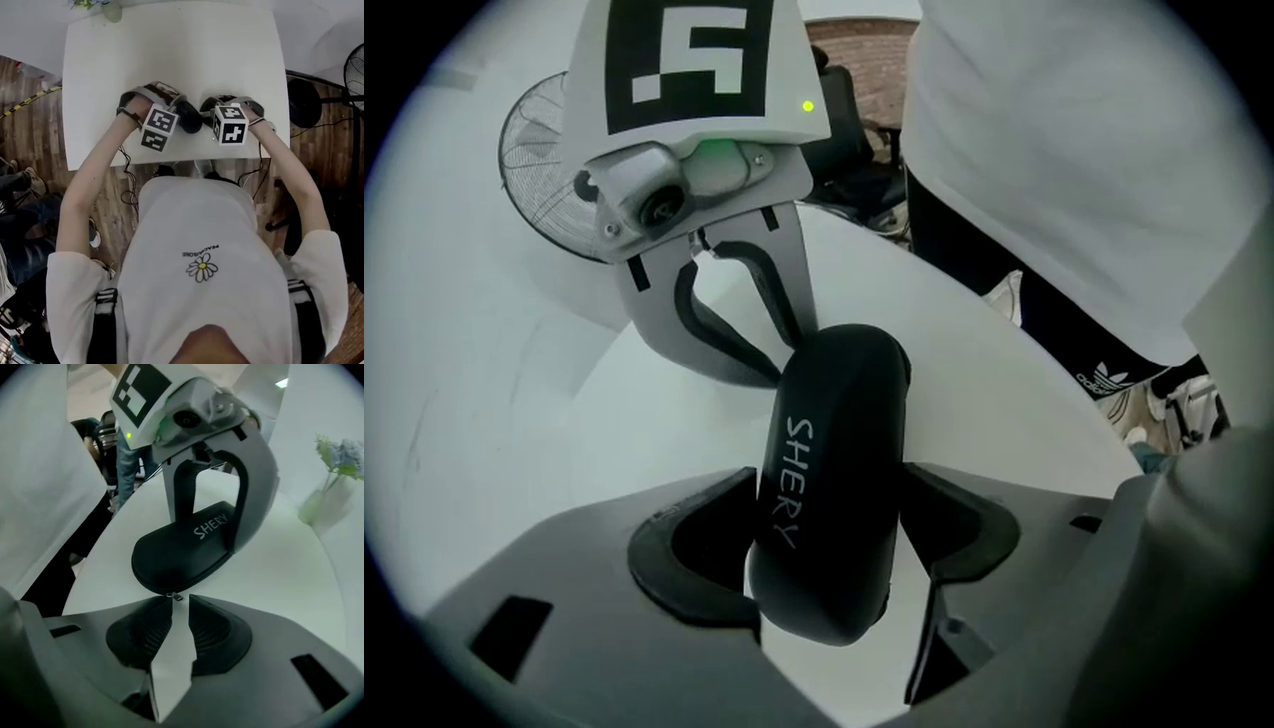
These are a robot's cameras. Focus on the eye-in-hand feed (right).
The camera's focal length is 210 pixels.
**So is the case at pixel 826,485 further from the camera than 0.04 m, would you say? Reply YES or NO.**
YES

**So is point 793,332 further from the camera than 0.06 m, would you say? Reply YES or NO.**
YES

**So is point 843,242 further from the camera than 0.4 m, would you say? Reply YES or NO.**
NO

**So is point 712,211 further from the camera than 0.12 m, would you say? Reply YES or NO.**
NO

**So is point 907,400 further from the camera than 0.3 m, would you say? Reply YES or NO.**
NO

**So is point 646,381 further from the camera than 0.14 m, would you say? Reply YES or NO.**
YES

